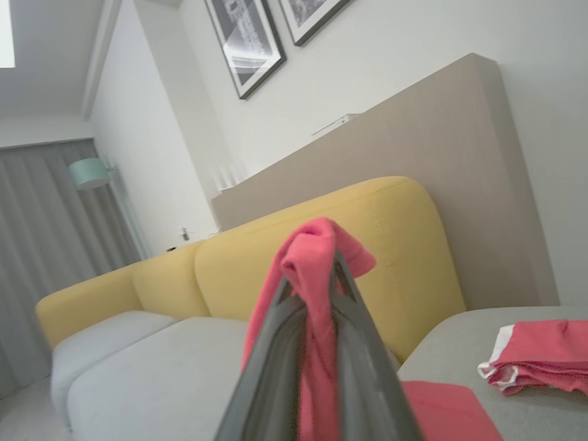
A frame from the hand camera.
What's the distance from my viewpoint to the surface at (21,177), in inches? Estimated at 108.4 inches.
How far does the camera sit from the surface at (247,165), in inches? It's about 73.8 inches away.
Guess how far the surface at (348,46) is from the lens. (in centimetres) The surface at (348,46) sits about 119.4 centimetres away.
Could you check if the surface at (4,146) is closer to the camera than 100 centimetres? no
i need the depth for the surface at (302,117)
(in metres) Maybe 1.463 metres.
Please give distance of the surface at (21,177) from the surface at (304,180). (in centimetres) Roughly 291.4 centimetres in a straight line.
